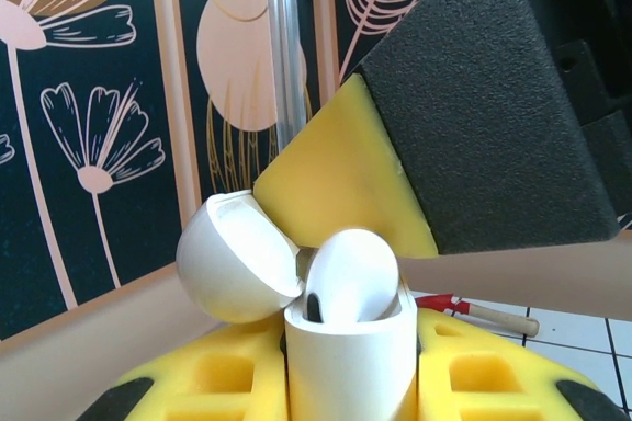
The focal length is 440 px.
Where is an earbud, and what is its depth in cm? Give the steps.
Location: (353, 270)
Edge pixels: (307, 276), (398, 276)
Size in pixels = 398 − 307 = 91 px
Physical size ≈ 1.5 cm
Depth = focal length × physical size ÷ size in pixels = 440 × 1.5 ÷ 91 = 7.3 cm
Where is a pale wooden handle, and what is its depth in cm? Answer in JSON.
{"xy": [517, 323], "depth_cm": 56.9}
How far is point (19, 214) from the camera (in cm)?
42.1
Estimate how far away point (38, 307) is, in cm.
43.8
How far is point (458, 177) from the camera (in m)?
0.076
